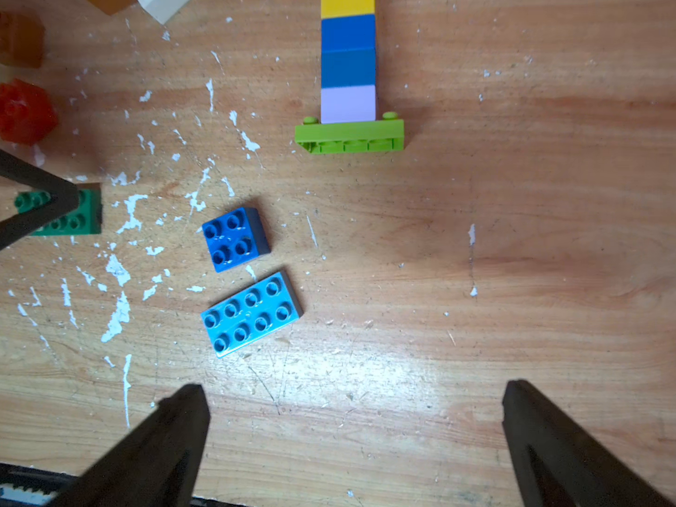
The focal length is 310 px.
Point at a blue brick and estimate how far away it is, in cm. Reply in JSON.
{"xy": [257, 311], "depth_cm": 20.9}
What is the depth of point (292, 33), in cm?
22.1
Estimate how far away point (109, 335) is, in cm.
23.5
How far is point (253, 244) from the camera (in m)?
0.201
